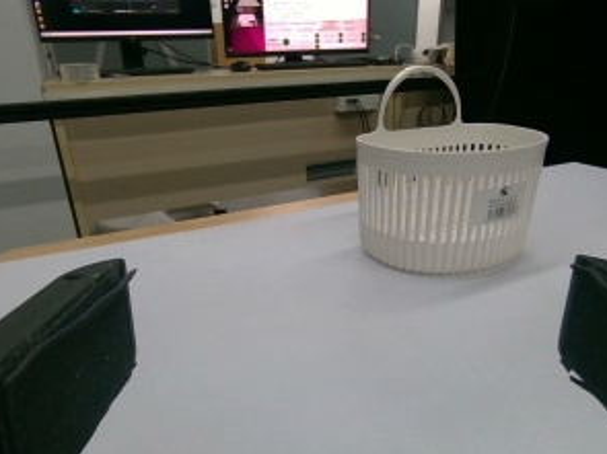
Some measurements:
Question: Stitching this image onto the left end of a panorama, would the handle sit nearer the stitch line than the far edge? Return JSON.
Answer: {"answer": "yes"}

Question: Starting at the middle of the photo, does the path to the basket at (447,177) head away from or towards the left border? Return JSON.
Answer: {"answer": "away from"}

